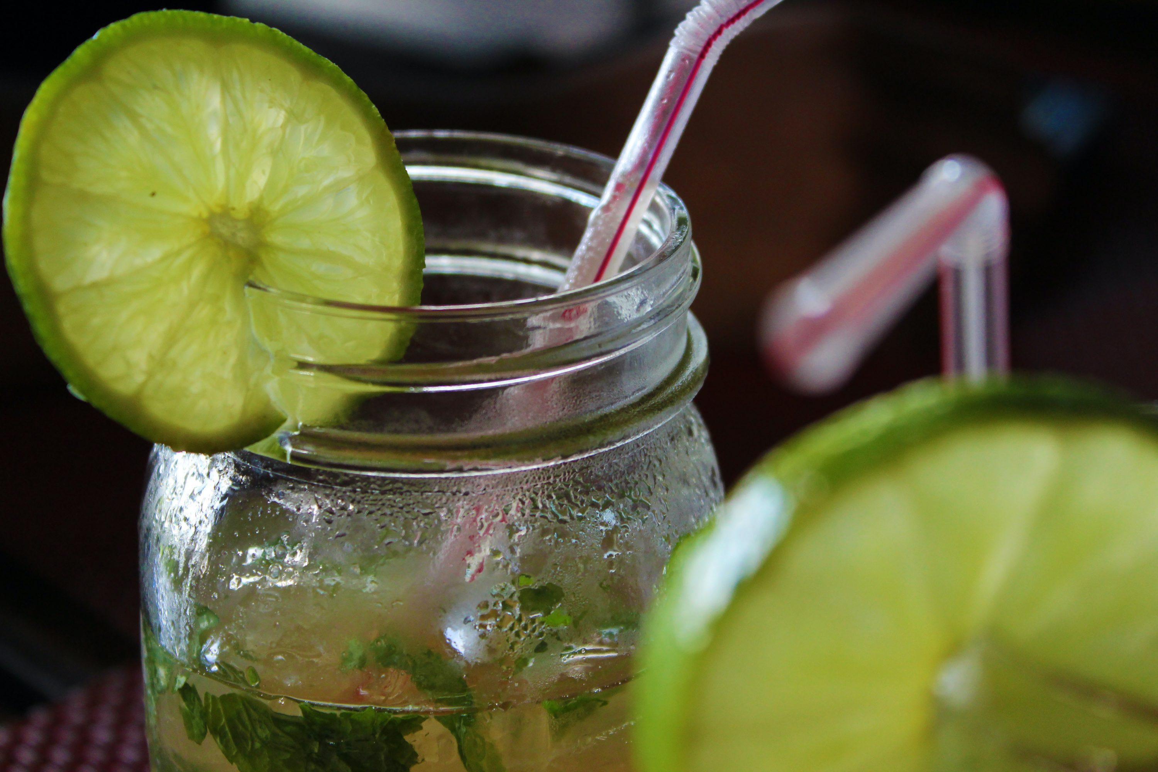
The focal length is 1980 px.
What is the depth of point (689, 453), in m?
0.343
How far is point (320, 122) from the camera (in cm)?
31.6
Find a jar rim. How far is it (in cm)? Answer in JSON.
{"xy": [527, 303], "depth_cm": 29.6}
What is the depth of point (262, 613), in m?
0.320
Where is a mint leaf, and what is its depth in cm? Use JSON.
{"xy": [425, 671], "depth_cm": 31.5}
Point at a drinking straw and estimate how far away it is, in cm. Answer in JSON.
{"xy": [896, 276], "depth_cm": 26.0}
